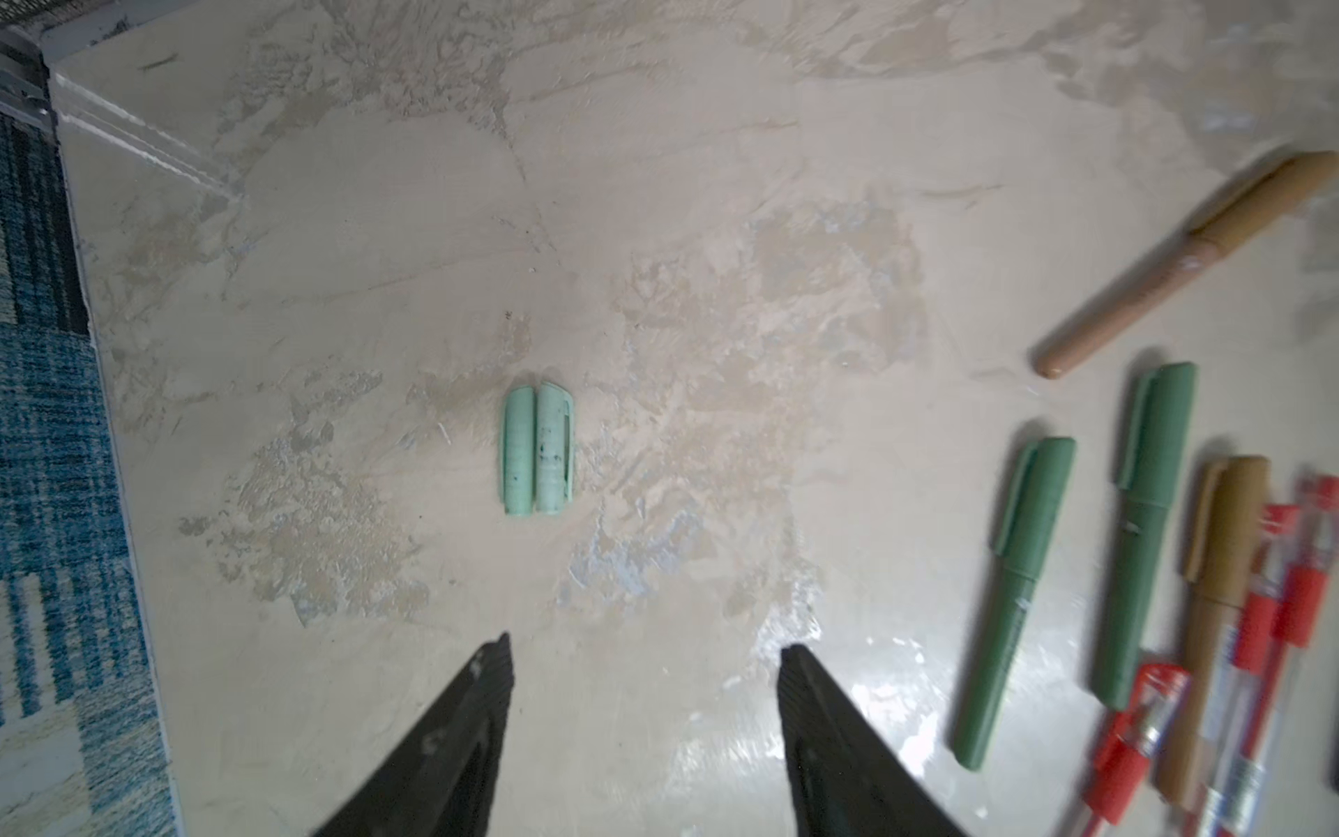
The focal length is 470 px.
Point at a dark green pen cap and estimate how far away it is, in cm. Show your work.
Position in the image: (1164, 390)
Opposite edges: (1143, 503), (1169, 364)
Apparent span = √((1169 − 1143)² + (503 − 364)²) = 141 px
True span ≈ 5.5 cm
Depth = focal length × true span / apparent span = 470 × 5.5 / 141 = 18.3 cm
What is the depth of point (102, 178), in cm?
26.8
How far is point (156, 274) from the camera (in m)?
0.261
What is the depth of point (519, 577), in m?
0.230
